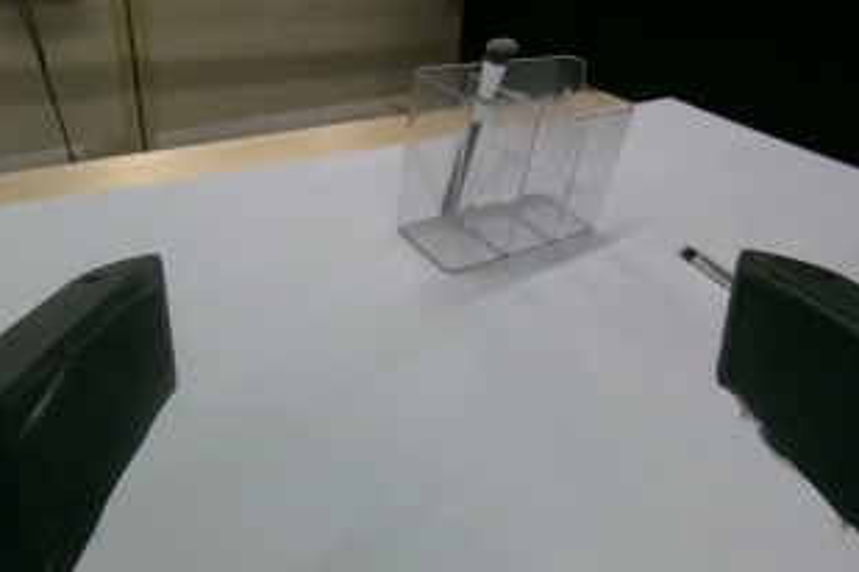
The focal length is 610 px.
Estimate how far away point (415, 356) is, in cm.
28.2
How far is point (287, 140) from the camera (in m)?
0.531
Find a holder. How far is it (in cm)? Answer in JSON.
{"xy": [507, 173], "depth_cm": 32.0}
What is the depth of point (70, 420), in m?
0.064
